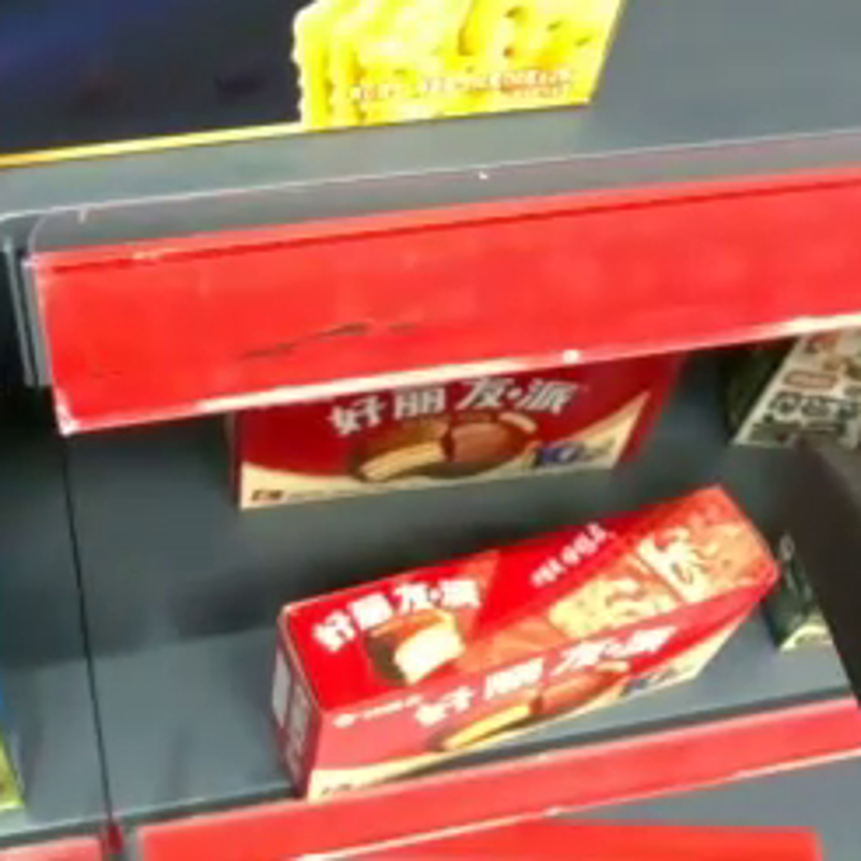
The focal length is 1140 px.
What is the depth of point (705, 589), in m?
0.532
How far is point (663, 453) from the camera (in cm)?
68.7
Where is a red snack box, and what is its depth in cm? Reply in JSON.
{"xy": [481, 645], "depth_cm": 51.3}
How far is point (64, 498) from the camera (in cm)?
66.1
